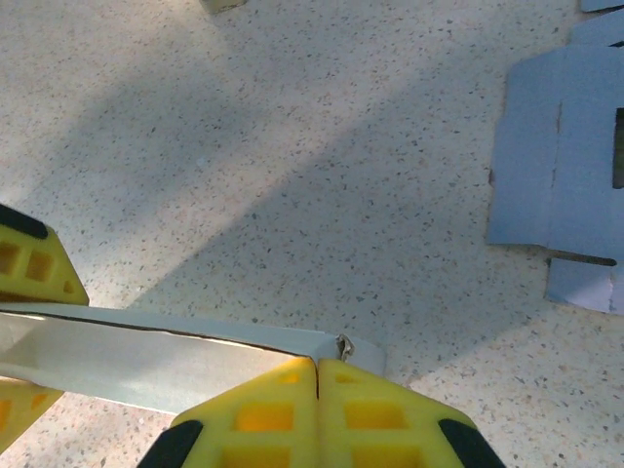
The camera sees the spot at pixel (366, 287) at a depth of twenty-four centimetres.
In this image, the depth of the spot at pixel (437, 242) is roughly twenty-four centimetres.
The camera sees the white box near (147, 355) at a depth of twelve centimetres.
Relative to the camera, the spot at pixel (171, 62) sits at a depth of thirty-five centimetres.
